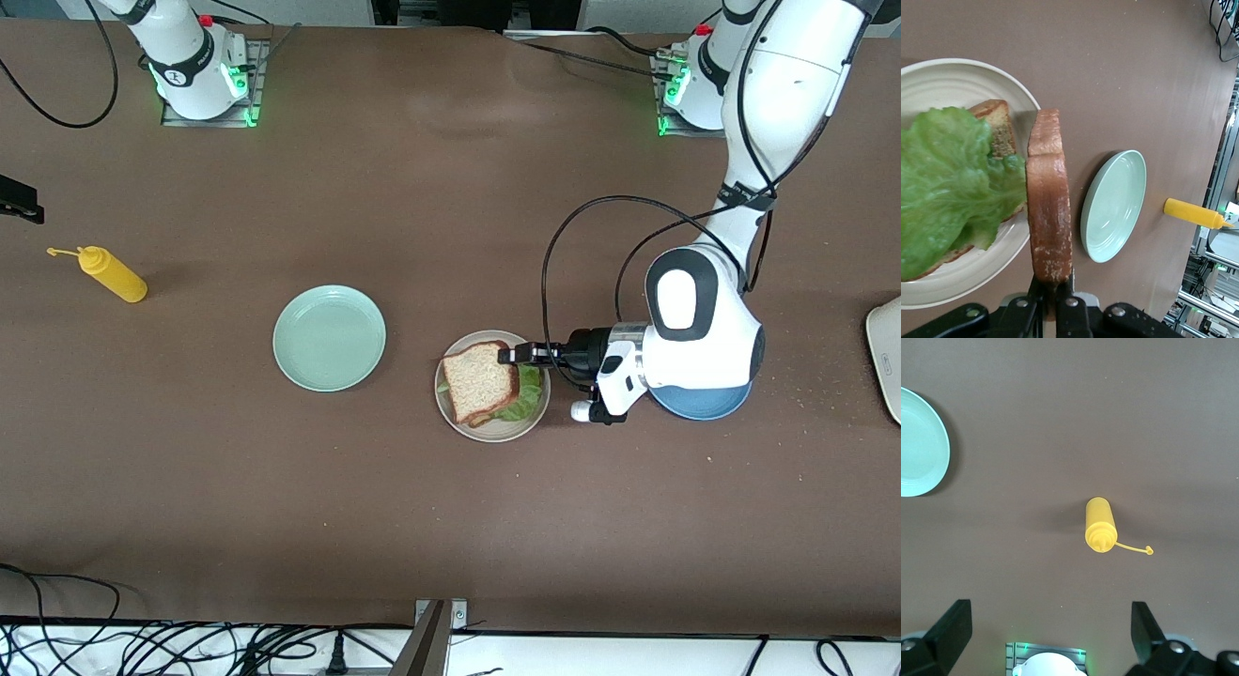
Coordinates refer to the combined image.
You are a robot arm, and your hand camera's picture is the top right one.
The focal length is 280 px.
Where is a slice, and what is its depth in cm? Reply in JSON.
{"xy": [1050, 207], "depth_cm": 12.7}
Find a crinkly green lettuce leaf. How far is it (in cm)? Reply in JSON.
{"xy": [939, 187], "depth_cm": 18.7}
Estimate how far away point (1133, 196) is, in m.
0.539
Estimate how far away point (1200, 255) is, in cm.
200.4
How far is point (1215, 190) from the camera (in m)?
1.922
